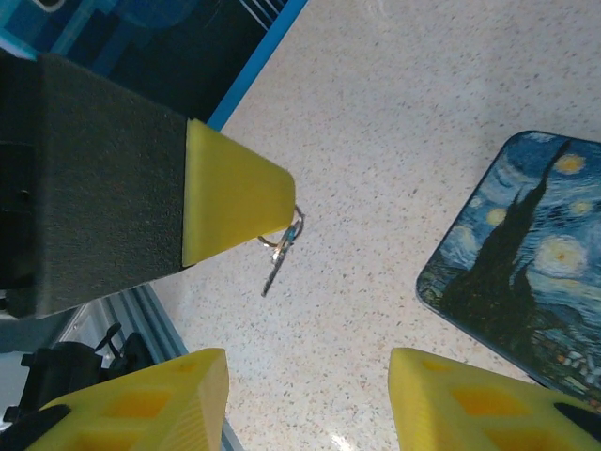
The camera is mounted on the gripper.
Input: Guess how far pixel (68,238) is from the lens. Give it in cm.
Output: 7.8 cm.
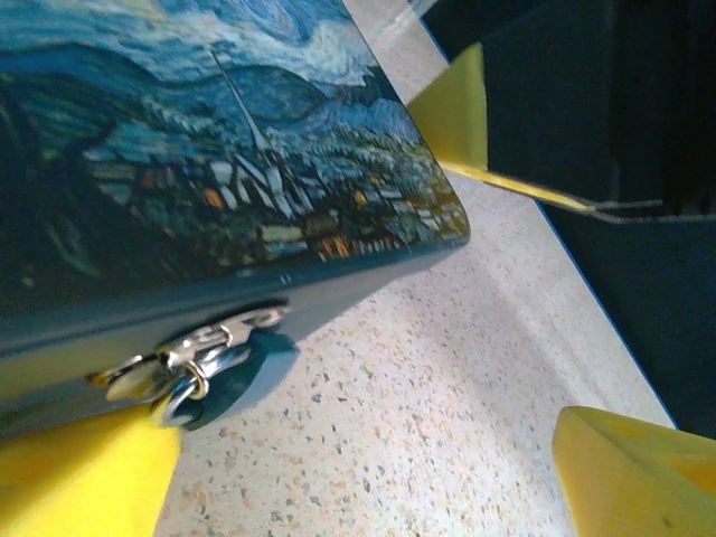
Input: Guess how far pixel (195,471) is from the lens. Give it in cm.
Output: 11.2 cm.
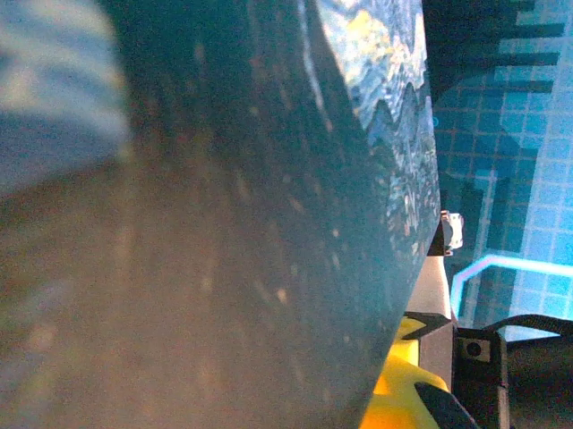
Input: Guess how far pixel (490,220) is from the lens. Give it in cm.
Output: 59.7 cm.
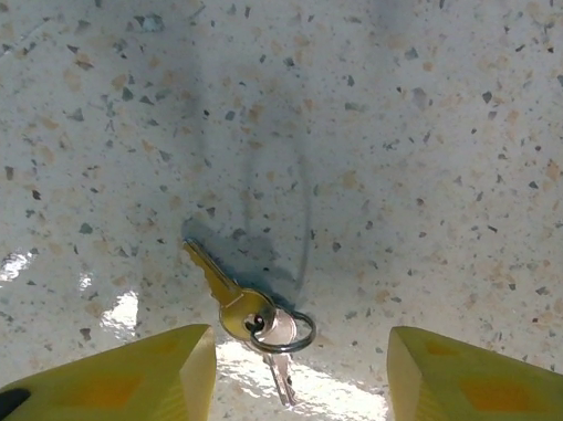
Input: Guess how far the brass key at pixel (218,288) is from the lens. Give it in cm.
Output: 10.5 cm.
